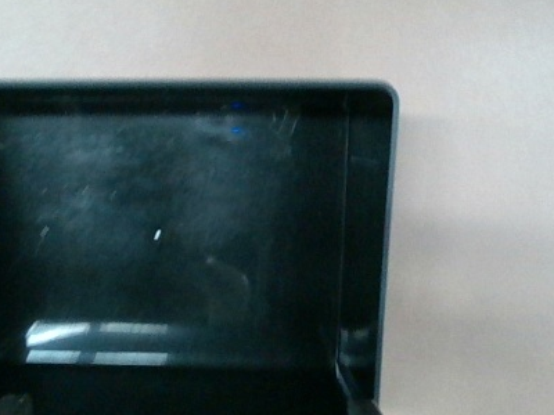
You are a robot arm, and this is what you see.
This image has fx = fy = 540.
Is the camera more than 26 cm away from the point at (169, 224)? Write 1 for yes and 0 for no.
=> 1
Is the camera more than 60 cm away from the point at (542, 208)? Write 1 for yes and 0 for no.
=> 0
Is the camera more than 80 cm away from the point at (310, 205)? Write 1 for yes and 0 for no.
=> 0
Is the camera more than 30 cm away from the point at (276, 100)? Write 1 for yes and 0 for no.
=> 1
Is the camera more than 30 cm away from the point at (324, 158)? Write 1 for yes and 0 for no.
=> 1
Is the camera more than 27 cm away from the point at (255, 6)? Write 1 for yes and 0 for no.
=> 1
